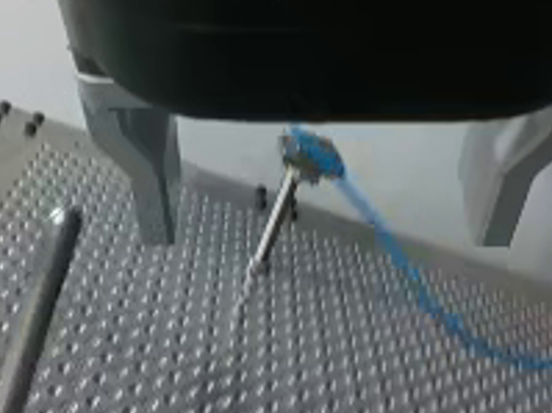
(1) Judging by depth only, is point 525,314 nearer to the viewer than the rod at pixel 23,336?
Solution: No.
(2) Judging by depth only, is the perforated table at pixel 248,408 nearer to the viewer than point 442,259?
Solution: Yes.
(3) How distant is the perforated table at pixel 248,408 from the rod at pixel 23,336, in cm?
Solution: ~22 cm.
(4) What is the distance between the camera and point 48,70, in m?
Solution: ~1.21 m.
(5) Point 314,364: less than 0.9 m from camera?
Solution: Yes.
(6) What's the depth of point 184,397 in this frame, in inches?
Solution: ~19 in.
